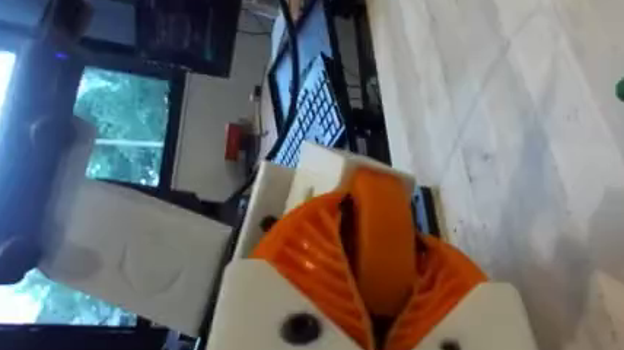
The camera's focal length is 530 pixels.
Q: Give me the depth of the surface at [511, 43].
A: 38.8 cm.
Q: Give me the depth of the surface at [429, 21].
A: 54.0 cm.
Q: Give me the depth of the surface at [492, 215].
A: 38.2 cm.
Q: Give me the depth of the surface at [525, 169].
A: 34.9 cm.
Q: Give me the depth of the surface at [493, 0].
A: 42.0 cm.
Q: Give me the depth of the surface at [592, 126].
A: 29.2 cm.
